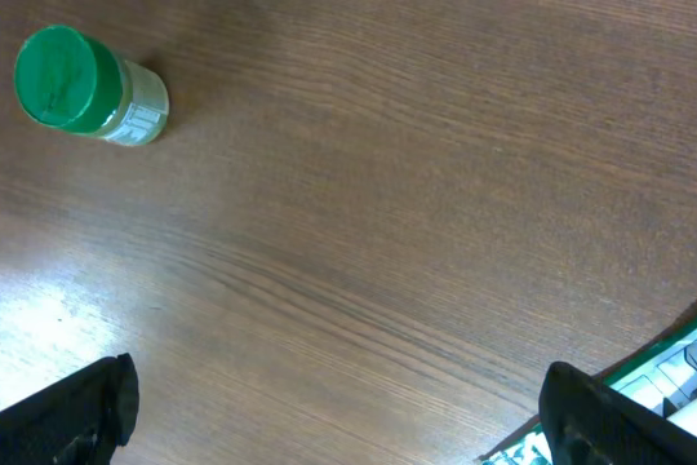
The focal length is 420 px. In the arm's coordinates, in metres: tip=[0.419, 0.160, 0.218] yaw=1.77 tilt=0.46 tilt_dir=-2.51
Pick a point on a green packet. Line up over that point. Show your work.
Green packet: at (686, 366)
Spot straight below the gripper: (390, 274)
Gap right in the picture ≈ 0.188 m
Gap up in the picture ≈ -0.051 m
Picture right, in the arm's axes = (cos(yaw), sin(yaw)) = (cos(1.77), sin(1.77)) = (-0.198, 0.980)
Picture up, in the arm's axes = (-sin(yaw), cos(yaw)) = (-0.980, -0.198)
Move = gap right * picture right + gap up * picture up = 0.188 * (-0.198, 0.980) + (-0.051) * (-0.980, -0.198) = (0.013, 0.194) m
New position = tip + move = (0.419, 0.160) + (0.013, 0.194) = (0.432, 0.354) m
Distance to move = sqrt(0.013^2 + 0.194^2) = 0.194 m
Lined up before moving (within 0.02 m)? 0.194 >= 0.02, so no
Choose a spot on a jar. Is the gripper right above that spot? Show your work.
Jar: at (89, 94)
Spot straight below the gripper: (390, 274)
Gap right in the picture ≈ -0.188 m
Gap up in the picture ≈ 0.121 m
Picture right, in the arm's axes = (cos(yaw), sin(yaw)) = (cos(1.77), sin(1.77)) = (-0.198, 0.980)
Picture up, in the arm's axes = (-sin(yaw), cos(yaw)) = (-0.980, -0.198)
Move = gap right * picture right + gap up * picture up = -0.188 * (-0.198, 0.980) + 0.121 * (-0.980, -0.198) = (-0.081, -0.208) m
New position = tip + move = (0.419, 0.160) + (-0.081, -0.208) = (0.338, -0.048) m
Distance to move = sqrt((-0.081)^2 + (-0.208)^2) = 0.223 m
Lined up (within 0.02 m)? 0.223 >= 0.02, so no
